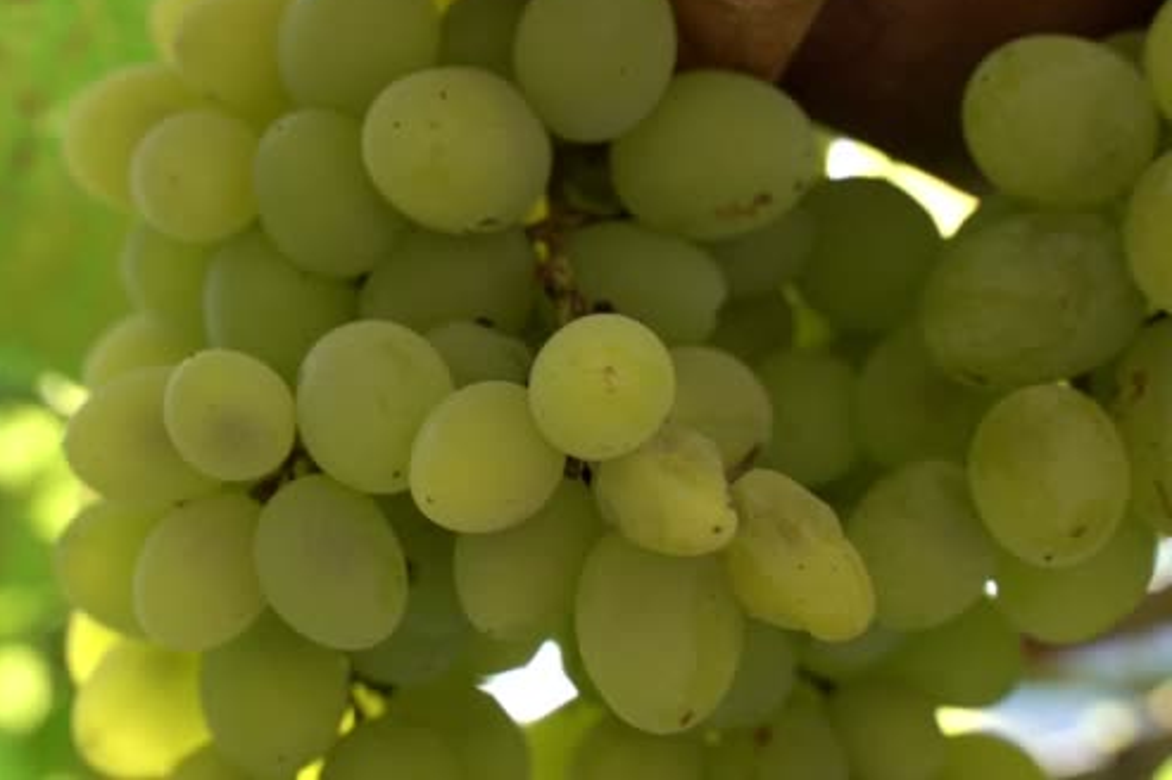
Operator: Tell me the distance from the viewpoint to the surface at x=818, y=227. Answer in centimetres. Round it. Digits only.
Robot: 32
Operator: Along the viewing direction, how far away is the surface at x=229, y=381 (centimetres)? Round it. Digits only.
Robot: 27
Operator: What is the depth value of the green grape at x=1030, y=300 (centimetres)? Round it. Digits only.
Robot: 28
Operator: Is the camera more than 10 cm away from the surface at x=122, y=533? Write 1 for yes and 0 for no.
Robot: 1
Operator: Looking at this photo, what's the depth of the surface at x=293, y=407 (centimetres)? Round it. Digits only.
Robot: 28
